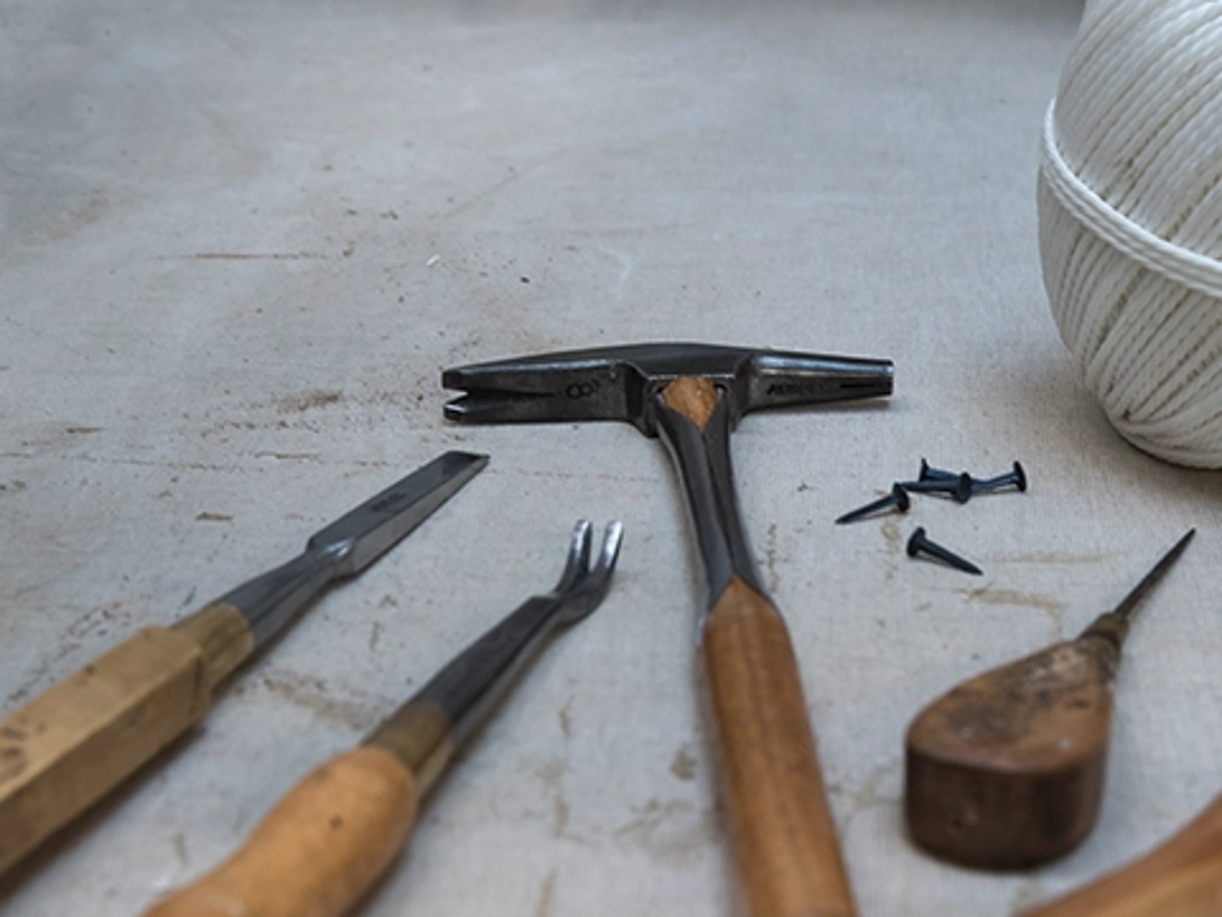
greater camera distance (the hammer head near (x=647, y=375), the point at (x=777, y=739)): The hammer head near (x=647, y=375)
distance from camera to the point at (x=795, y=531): 28 in
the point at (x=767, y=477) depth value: 29 in
